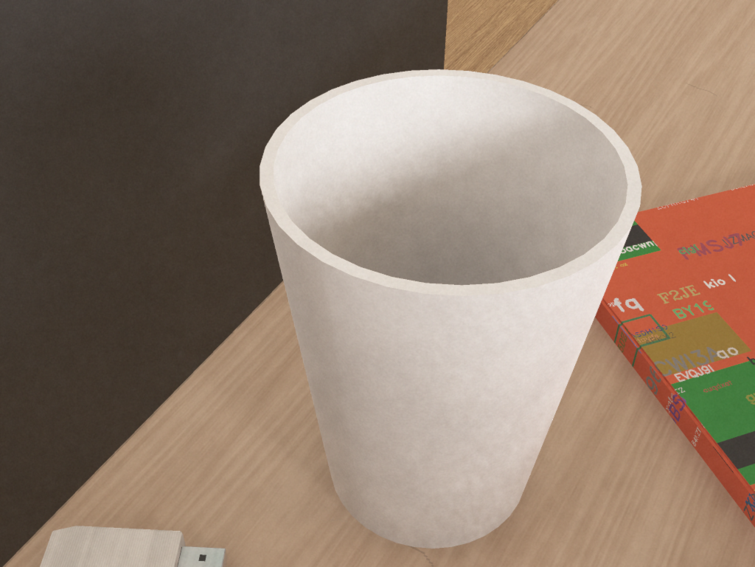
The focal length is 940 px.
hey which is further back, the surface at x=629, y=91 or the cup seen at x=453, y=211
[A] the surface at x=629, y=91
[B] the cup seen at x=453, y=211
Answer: A
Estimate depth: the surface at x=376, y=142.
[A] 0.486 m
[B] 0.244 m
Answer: B
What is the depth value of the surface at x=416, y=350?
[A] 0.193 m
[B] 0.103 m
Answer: A
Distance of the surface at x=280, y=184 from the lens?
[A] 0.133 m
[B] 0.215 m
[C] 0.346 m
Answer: B
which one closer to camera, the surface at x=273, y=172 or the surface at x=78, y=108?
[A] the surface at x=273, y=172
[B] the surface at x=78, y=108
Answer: A
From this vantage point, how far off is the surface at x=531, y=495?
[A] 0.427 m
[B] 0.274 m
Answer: B
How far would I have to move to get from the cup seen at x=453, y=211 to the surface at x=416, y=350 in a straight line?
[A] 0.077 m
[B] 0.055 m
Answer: A
